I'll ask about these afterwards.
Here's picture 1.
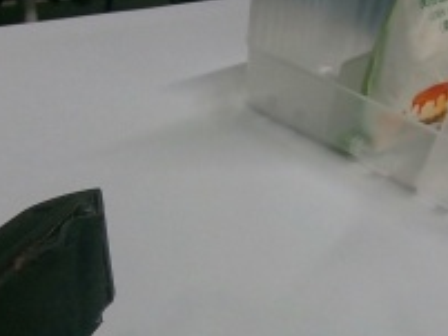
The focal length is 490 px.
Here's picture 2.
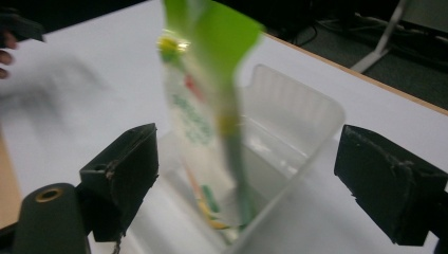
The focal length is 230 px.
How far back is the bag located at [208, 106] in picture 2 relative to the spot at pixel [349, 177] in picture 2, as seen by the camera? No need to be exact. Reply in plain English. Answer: It's 0.07 m farther away.
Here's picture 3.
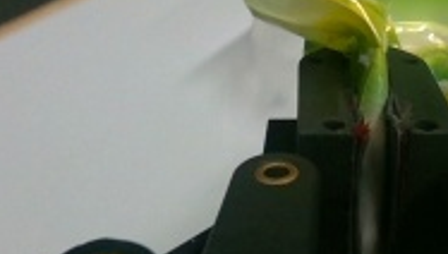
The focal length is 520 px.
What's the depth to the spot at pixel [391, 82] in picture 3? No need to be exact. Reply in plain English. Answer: Its depth is about 0.09 m.
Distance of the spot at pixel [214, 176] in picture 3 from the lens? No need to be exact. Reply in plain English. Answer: Depth: 0.36 m.
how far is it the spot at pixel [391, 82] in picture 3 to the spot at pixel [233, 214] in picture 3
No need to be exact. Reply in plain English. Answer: About 0.04 m apart.
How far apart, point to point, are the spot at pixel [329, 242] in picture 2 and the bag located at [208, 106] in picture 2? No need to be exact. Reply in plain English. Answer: My estimate is 0.19 m.
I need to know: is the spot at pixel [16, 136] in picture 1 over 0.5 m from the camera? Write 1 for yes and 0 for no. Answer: 0
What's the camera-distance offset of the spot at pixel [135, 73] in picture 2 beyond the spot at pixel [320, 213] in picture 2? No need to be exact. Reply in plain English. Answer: Close to 0.19 m.
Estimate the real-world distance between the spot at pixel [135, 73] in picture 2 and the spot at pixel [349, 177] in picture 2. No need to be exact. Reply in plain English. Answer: Around 0.44 m.
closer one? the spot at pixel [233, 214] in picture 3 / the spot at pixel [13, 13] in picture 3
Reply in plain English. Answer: It's the spot at pixel [233, 214] in picture 3.
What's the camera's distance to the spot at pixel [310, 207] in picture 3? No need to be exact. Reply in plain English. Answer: That's 0.07 m.
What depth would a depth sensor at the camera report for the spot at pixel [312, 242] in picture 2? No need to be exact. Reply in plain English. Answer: About 0.23 m.
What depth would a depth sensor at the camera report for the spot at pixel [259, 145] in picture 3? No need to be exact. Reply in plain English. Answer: 0.38 m from the camera.
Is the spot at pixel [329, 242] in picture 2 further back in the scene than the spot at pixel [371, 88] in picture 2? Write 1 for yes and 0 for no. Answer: 0
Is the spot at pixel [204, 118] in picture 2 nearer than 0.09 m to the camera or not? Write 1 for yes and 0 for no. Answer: 0
